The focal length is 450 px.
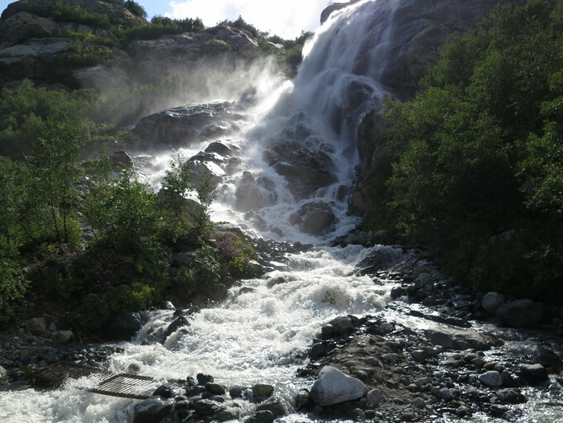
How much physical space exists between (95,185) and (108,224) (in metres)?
2.58

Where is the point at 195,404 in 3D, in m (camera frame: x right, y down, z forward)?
(-1.85, 4.14, 9.37)

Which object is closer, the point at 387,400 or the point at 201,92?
the point at 387,400

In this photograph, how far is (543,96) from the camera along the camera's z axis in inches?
716

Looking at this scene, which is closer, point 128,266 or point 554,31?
point 128,266

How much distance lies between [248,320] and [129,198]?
716 centimetres

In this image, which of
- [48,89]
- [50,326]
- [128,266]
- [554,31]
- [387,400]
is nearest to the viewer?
[387,400]

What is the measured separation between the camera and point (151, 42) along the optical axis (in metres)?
68.7

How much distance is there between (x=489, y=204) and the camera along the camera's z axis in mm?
18520

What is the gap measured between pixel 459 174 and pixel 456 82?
10507 millimetres

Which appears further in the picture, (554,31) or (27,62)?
(27,62)

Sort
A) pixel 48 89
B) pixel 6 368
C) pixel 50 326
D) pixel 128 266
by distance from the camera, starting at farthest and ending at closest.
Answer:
pixel 48 89 > pixel 128 266 > pixel 50 326 > pixel 6 368

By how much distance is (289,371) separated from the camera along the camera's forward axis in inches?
454

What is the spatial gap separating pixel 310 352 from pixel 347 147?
3019 cm

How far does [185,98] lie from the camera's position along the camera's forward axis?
58716 mm

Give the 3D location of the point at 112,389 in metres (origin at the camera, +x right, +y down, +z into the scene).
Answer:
(-4.03, 4.24, 10.29)

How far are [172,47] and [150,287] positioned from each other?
60.0 metres

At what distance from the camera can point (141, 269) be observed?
17.4 metres

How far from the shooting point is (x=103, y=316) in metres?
15.3

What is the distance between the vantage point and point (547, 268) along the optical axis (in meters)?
13.9

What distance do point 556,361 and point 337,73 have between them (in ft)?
134

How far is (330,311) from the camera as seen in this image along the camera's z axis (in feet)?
53.0

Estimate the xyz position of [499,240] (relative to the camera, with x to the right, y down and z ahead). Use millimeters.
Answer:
(7980, 1062, 16939)
